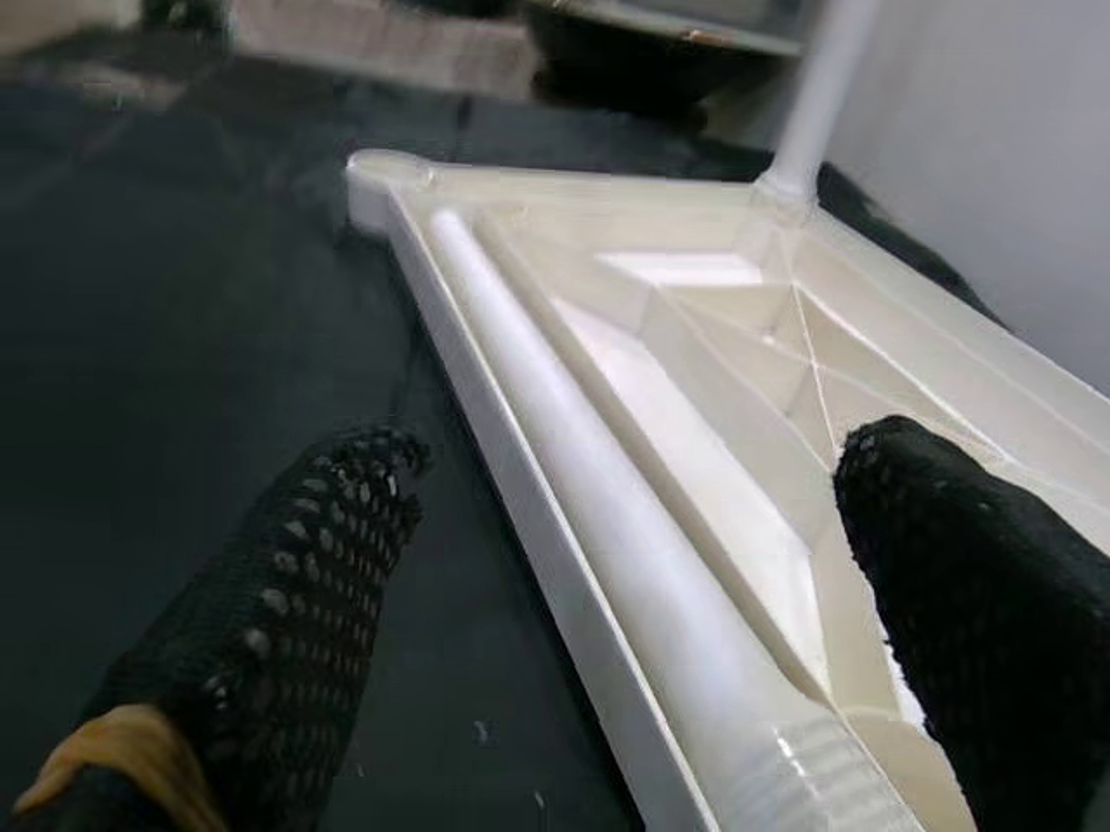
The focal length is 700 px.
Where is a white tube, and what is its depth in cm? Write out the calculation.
Location: (838, 44)
Opposite edges: (797, 88), (842, 103)
Apparent span = √((842 - 797)² + (103 - 88)²) = 47 px
Real span ≈ 3.6 cm
Distance from the camera = focal length · real span / apparent span = 700 · 3.6 / 47 = 53.6 cm
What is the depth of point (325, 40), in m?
1.069
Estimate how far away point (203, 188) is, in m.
0.429
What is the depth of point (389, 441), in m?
0.092
